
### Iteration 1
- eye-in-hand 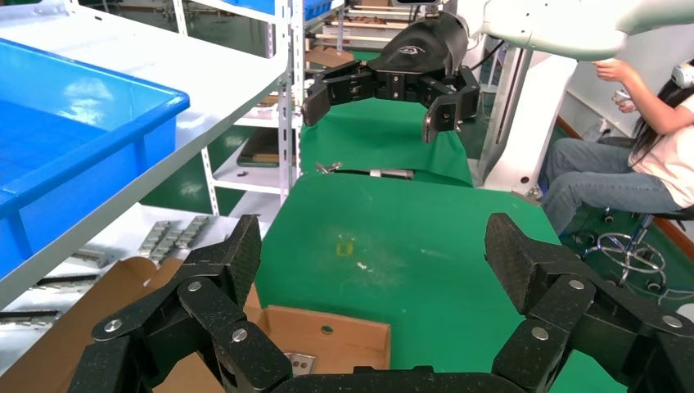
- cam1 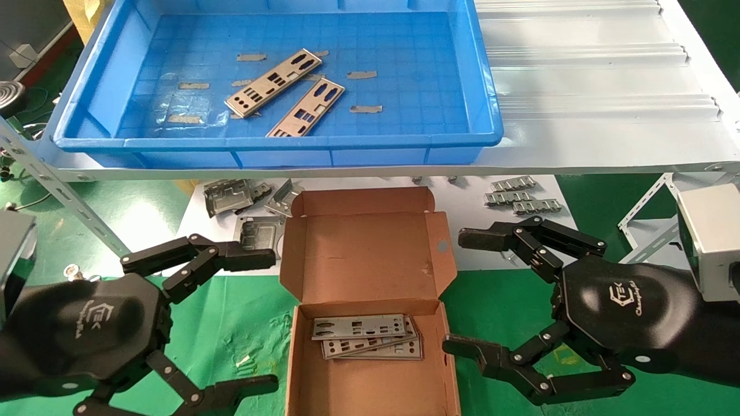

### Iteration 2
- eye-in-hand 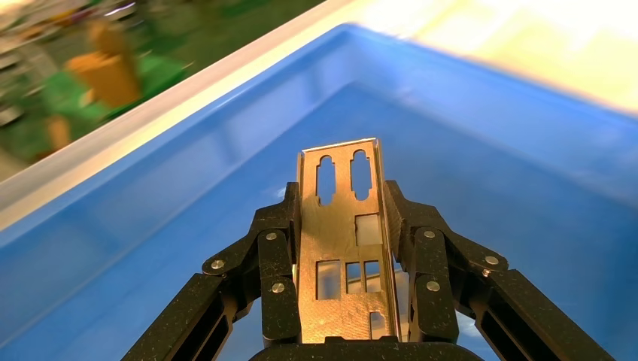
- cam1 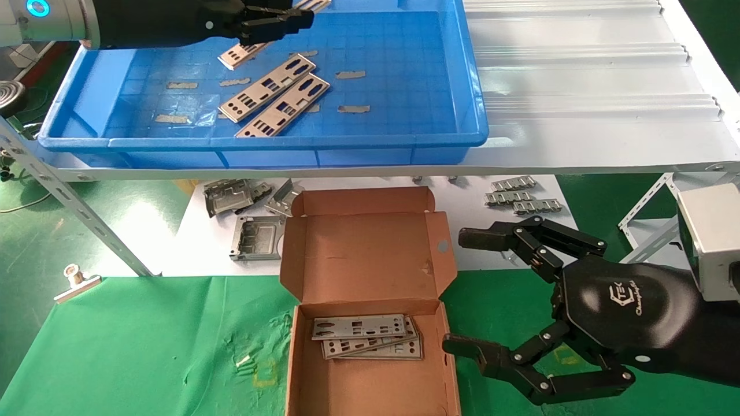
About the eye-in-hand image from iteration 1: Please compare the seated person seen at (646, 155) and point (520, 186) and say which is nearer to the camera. the seated person seen at (646, 155)
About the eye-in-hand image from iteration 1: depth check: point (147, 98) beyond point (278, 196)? no
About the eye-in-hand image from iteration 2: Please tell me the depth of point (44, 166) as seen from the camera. 0.30 m
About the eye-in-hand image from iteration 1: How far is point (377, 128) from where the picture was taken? 1.39 m
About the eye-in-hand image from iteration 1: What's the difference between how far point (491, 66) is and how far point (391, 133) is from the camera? 3.36 m
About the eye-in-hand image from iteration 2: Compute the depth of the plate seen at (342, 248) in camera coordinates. 0.15 m
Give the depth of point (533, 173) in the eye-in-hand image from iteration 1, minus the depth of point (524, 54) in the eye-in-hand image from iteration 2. 1.49 m
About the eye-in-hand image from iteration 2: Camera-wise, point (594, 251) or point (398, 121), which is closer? point (594, 251)
